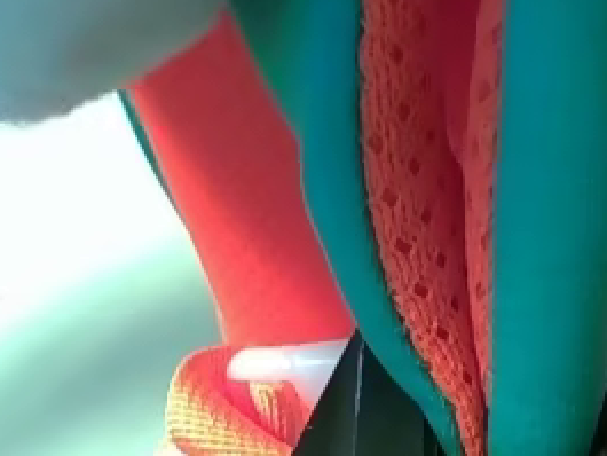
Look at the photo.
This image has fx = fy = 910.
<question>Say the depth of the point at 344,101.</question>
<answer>7.4 cm.</answer>
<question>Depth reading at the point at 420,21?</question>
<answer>7.1 cm.</answer>
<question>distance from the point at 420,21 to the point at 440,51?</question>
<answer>0.3 cm.</answer>
